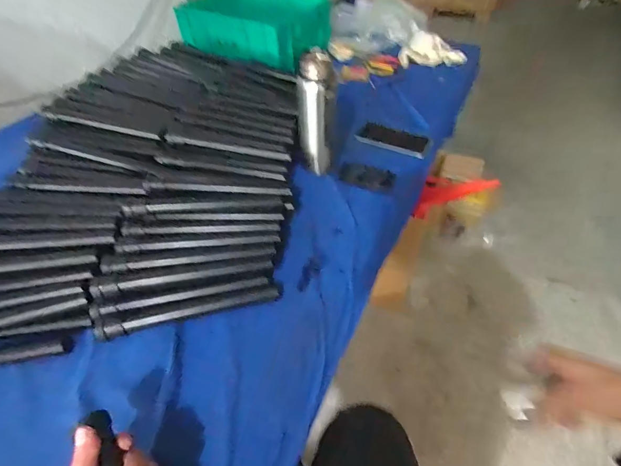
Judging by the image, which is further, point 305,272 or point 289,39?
point 289,39

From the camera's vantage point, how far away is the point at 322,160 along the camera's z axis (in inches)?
28.07

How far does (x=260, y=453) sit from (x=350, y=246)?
12.34 inches

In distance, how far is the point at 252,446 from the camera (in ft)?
1.307

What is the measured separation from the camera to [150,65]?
0.965 metres

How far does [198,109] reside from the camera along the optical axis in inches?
37.52

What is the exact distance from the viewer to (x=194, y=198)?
630 mm

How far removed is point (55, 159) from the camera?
0.704m

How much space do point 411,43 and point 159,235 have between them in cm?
101.0

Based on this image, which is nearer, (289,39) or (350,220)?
(350,220)

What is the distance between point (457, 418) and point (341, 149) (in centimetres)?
87.0

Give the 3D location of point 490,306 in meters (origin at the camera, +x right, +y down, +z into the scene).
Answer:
(0.746, 0.301, 1.421)

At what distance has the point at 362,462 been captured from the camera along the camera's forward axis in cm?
46.6

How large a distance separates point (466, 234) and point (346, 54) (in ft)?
2.809

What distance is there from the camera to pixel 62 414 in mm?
434

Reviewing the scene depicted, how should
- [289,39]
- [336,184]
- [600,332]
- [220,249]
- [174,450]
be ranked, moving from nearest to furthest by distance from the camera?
[174,450] < [220,249] < [336,184] < [289,39] < [600,332]

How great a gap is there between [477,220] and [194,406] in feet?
4.423

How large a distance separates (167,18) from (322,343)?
1.691 m

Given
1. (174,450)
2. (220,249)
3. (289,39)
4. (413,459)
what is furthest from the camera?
(289,39)

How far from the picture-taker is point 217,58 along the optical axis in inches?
40.37

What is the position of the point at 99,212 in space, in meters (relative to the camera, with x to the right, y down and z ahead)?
(-0.366, -0.036, 0.620)

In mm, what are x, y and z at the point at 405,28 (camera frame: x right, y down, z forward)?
(317, -678, 1148)

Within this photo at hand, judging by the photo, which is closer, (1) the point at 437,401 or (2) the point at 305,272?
(2) the point at 305,272
